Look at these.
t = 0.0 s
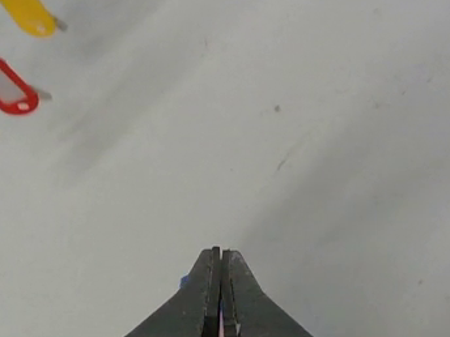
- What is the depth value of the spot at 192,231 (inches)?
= 11.2
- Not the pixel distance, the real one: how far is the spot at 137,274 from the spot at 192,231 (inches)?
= 1.5
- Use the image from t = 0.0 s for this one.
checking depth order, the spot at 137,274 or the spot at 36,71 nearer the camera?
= spot at 137,274
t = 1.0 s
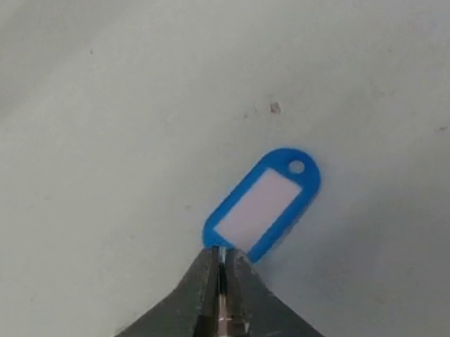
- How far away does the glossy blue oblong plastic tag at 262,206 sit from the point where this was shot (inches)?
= 6.9
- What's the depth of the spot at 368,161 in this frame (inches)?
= 6.9
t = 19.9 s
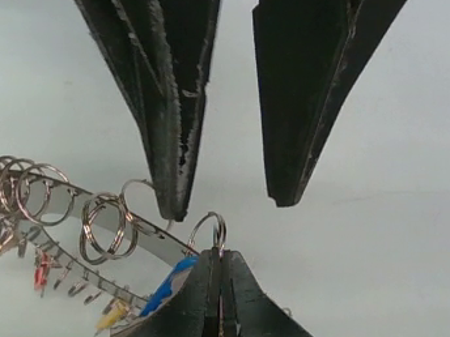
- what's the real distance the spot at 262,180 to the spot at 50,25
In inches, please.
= 8.9
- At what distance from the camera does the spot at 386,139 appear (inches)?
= 22.0
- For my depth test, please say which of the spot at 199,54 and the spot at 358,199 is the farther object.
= spot at 358,199
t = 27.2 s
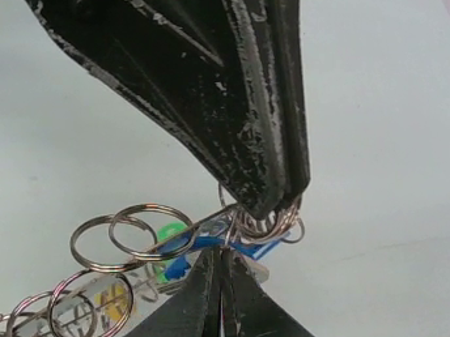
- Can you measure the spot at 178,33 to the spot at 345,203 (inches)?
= 16.9
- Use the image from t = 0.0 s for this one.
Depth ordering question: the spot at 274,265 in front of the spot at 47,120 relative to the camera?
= Yes
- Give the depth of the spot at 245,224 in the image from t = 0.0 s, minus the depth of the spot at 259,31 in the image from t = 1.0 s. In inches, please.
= 3.4
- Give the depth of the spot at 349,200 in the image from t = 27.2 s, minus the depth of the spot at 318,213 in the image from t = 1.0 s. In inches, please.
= 14.1
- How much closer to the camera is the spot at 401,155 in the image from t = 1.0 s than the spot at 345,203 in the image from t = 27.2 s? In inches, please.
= 13.9
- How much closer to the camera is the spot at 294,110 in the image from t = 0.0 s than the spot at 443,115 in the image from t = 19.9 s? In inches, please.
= 12.1
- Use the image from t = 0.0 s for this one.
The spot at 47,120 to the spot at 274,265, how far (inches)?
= 7.2
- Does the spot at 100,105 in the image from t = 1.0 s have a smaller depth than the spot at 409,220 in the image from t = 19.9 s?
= Yes
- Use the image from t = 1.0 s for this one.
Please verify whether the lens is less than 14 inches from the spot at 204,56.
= Yes
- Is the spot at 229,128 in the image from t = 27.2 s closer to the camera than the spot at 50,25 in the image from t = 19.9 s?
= Yes
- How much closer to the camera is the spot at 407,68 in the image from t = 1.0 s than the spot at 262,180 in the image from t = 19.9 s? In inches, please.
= 11.6
